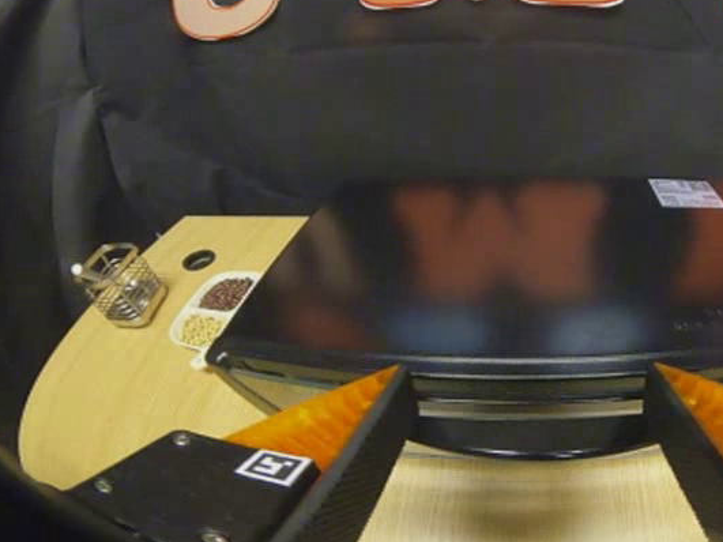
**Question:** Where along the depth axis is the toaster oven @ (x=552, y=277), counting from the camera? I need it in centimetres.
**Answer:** 23.1 centimetres.

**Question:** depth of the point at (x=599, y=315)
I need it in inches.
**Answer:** 7.8 inches.

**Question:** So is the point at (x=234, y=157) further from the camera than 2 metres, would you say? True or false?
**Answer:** False.

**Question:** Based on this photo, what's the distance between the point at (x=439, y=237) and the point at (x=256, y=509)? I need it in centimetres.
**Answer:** 24.0 centimetres.

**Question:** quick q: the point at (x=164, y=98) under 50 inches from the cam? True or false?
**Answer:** True.

